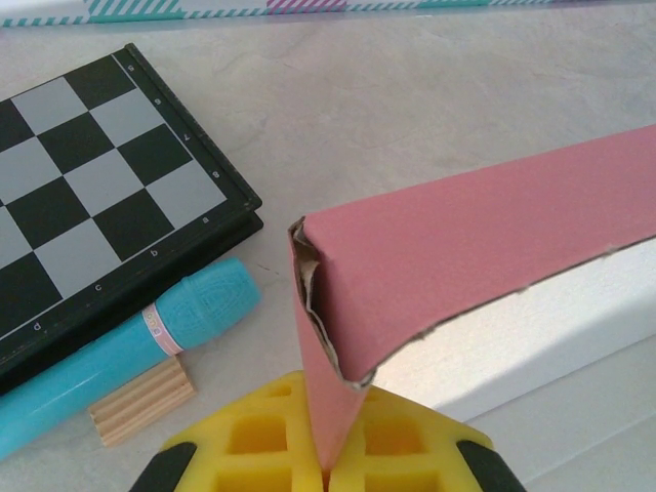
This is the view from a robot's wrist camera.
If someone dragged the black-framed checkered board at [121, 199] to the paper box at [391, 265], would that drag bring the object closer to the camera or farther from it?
closer
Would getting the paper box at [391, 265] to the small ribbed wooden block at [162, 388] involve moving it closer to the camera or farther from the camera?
farther
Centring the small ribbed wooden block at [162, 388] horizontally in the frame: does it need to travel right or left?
right
